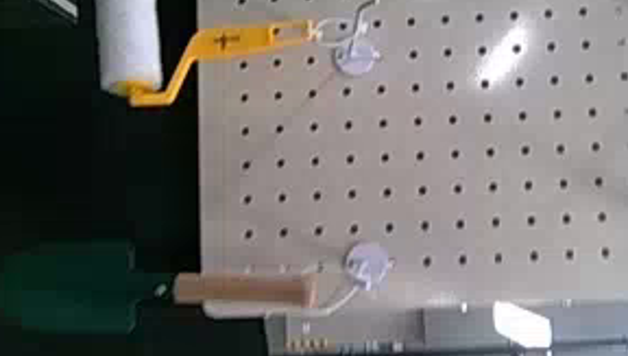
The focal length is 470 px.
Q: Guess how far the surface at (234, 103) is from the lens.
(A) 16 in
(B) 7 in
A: A
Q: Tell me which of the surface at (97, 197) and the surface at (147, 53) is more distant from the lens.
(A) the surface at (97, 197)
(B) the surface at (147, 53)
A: A
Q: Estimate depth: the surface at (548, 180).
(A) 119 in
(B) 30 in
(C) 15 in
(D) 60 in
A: C
